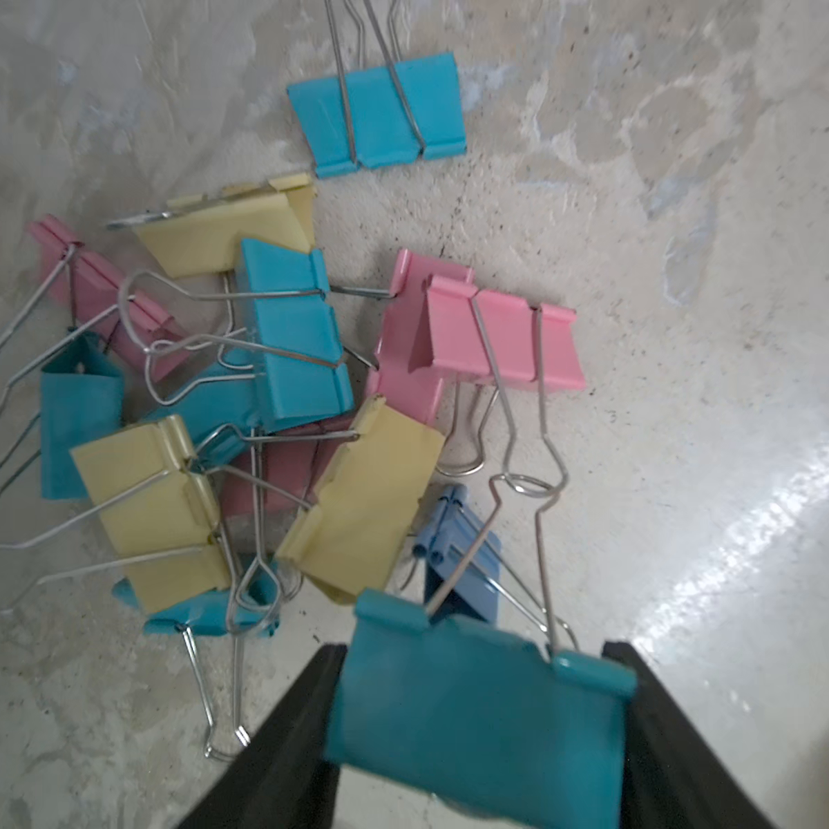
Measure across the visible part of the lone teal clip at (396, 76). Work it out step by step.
Actual size ~ 4.9 cm
Edge pixels: (289, 95), (456, 66)
Size in the image = sqrt((456 - 289)**2 + (95 - 66)**2) = 169 px
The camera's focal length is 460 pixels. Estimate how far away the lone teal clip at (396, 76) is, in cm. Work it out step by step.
Depth = focal length * actual size / size in the image = 460 * 4.9 / 169 = 13.3 cm
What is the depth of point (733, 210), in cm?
14.1
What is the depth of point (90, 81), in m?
0.15
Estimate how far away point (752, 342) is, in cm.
14.5
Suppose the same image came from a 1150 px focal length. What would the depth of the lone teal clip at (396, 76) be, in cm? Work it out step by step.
Depth = focal length * actual size / size in the image = 1150 * 4.9 / 169 = 33.3 cm
